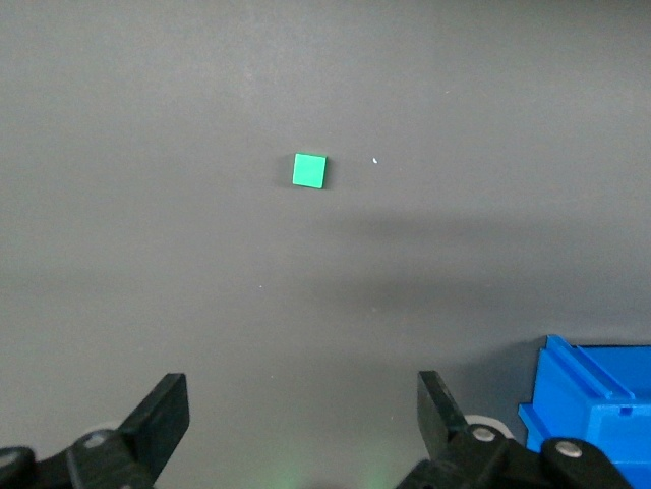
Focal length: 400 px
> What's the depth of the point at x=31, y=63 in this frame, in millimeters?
462 millimeters
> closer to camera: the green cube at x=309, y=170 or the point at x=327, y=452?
the green cube at x=309, y=170
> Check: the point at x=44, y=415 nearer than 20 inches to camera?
nope
